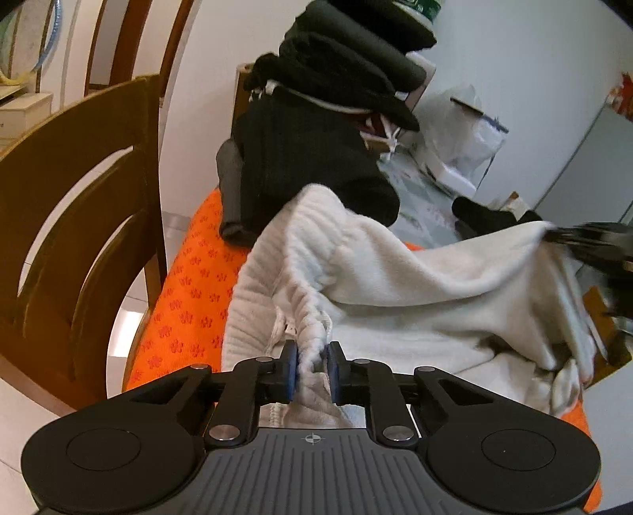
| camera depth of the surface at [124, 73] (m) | 2.21 |
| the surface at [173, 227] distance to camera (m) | 1.34 |
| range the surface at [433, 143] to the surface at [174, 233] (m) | 1.20 |
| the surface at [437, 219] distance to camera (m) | 0.67 |
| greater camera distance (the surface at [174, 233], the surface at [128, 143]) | surface at [174, 233] |
